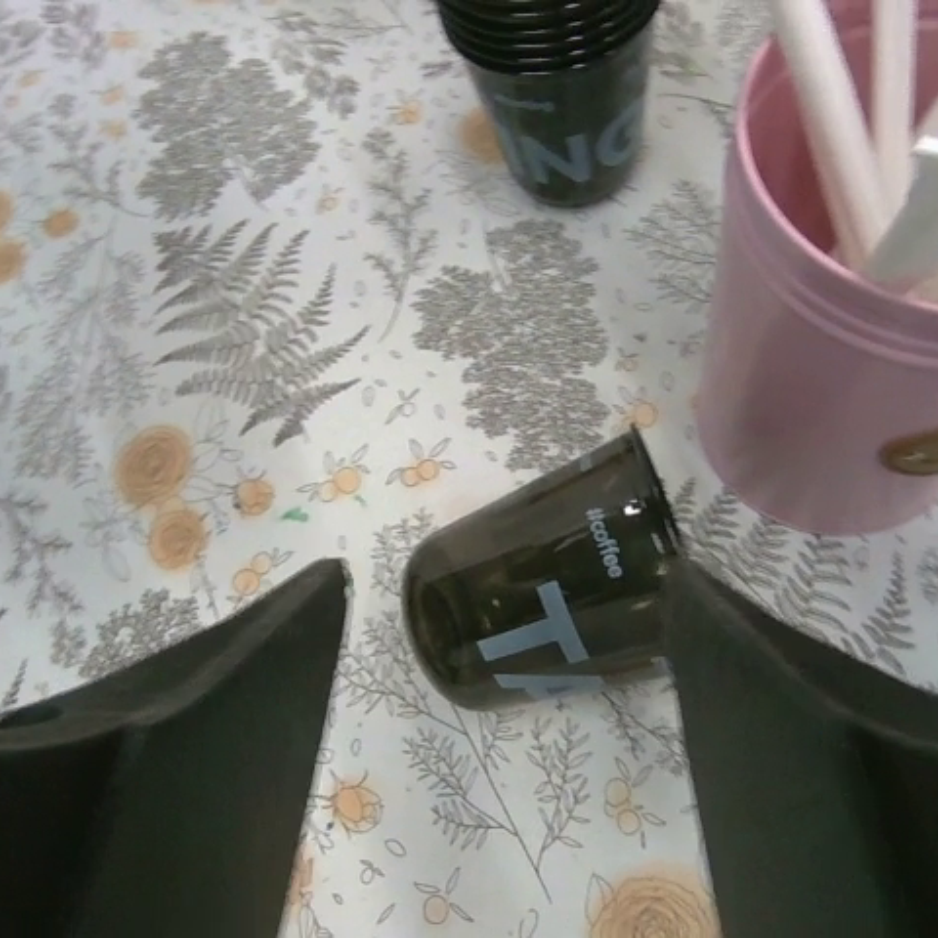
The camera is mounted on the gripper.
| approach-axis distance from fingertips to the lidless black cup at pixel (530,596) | 35 mm |
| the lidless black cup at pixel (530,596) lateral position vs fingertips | 7 mm to the right |
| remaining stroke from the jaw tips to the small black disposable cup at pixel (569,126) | 225 mm |
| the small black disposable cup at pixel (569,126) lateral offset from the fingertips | 24 mm to the right |
